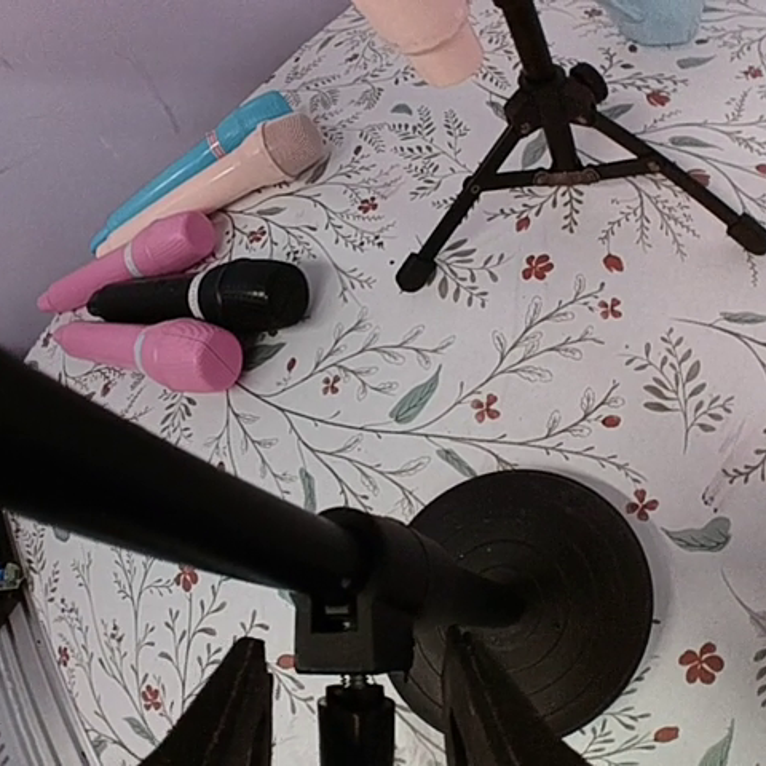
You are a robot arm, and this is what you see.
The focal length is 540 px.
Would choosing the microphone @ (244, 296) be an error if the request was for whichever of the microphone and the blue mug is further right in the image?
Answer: yes
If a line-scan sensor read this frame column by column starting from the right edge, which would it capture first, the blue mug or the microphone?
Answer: the blue mug
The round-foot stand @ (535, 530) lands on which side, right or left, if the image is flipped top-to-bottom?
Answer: right
